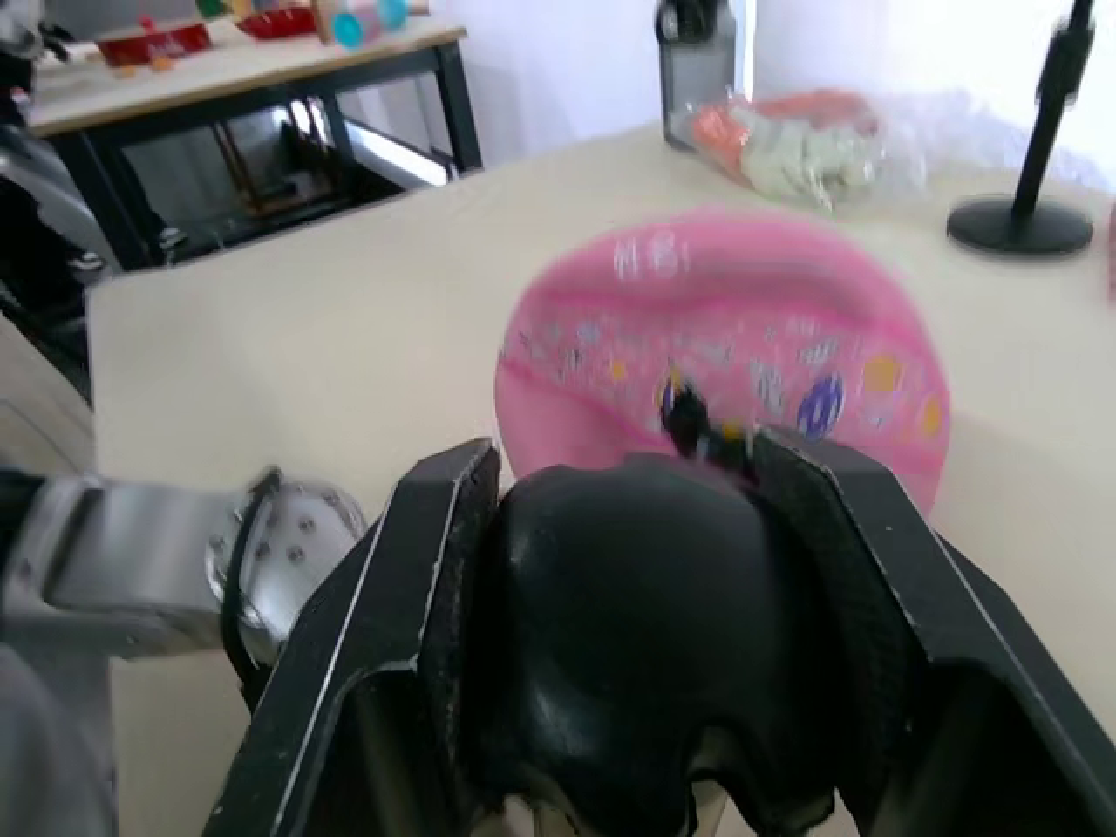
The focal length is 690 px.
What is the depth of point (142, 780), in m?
0.27
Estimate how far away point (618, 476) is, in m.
0.08
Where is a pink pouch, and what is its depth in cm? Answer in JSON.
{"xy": [792, 332], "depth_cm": 25.4}
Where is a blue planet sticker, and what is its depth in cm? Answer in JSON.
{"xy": [820, 410], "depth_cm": 23.1}
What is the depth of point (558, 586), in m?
0.07
